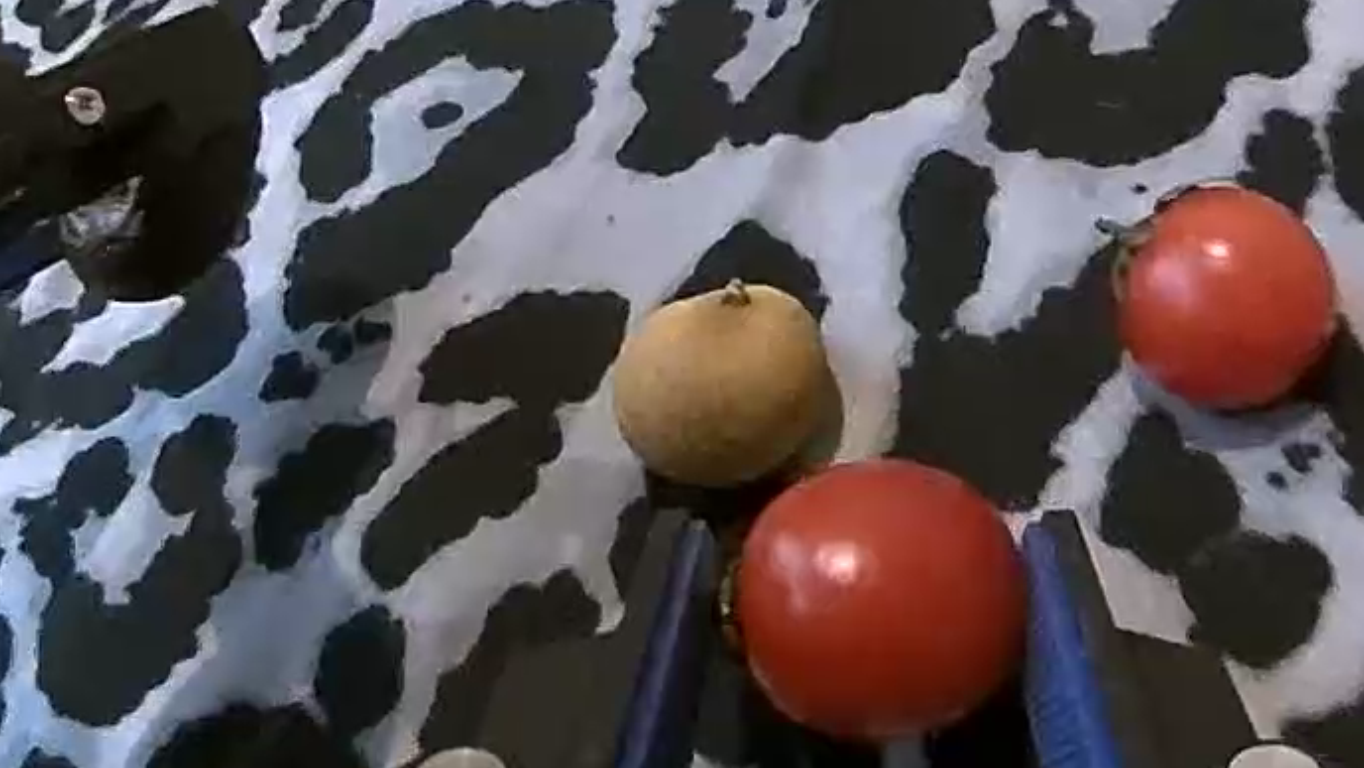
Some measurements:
[request] what depth is the small brownish fruit at <720, 382> at
(Unit: cm)
[reply] 15.0 centimeters
[request] Is the breadth of the small brownish fruit at <720, 382> smaller than 6.9 centimeters?
[reply] Yes
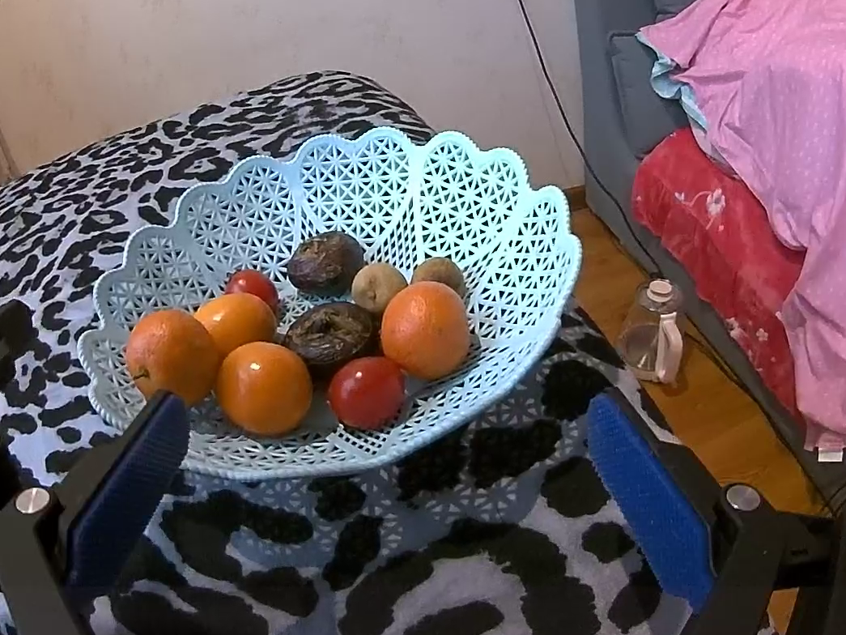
[request] what depth is the pale blue lattice plastic basket at <458, 202> at
(Unit: cm)
[reply] 25.9 centimeters
[request] Is the breadth of the larger orange at <422, 326> smaller than 1.4 centimeters?
[reply] No
